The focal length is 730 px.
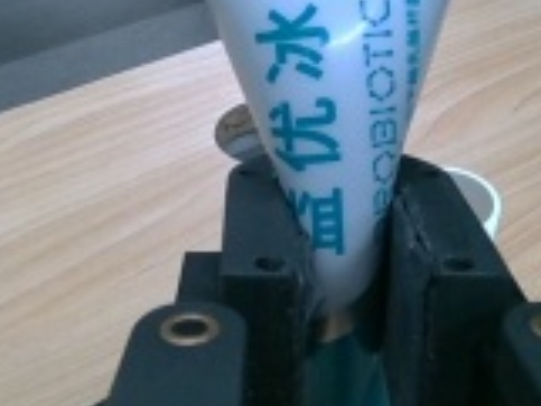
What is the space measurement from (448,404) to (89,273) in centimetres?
21.7

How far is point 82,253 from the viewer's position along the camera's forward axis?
288 mm

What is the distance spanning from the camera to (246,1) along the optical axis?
79mm

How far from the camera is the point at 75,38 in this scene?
160.3 cm

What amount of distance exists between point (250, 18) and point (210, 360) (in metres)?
0.037

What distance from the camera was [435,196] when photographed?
0.094 metres

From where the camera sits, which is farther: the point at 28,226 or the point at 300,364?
the point at 28,226

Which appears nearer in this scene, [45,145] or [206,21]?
[45,145]

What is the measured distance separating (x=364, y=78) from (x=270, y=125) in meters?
0.013

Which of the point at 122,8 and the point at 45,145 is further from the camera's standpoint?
the point at 122,8

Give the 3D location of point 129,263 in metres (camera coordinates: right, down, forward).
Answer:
(-0.055, 0.023, 0.283)

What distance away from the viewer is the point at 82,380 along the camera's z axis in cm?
24.6

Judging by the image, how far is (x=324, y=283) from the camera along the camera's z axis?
94 mm

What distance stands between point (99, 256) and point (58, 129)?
8.9cm

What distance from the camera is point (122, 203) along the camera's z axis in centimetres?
30.8

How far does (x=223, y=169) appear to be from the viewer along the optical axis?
0.322m

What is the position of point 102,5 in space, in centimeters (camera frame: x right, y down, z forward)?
(-40.1, -47.3, 171.2)

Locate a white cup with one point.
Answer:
(475, 196)
